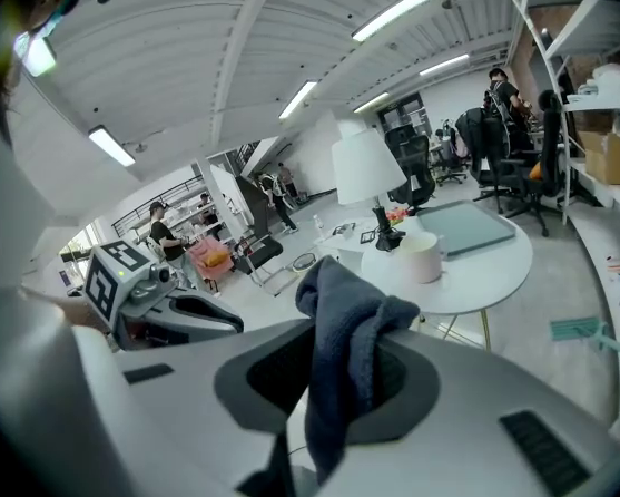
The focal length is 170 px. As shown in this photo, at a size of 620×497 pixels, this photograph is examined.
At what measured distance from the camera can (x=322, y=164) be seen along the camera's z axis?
15.321ft

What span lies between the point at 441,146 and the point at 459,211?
3.034 meters

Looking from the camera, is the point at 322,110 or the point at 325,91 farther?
the point at 322,110

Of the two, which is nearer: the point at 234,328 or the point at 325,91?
the point at 234,328

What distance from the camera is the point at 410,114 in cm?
371.0

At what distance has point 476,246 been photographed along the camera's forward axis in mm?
299

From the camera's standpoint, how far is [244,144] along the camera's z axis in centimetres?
357.0

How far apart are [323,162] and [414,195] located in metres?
3.761

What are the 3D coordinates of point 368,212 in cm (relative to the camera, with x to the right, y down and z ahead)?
(111.0, -68.0, 299.2)

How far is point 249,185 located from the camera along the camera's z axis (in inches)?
207.76

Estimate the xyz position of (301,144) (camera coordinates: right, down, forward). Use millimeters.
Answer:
(-328, -3182, 4623)

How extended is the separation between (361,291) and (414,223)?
619 mm

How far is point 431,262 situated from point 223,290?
3050 mm

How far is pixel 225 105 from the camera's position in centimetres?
216.0

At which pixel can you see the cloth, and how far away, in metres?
[347,337], 0.079 metres

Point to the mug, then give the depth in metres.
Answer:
[420,257], 0.304 metres

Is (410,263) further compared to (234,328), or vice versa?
(410,263)

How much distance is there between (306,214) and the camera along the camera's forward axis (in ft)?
14.856

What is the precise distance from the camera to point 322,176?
487.1 centimetres
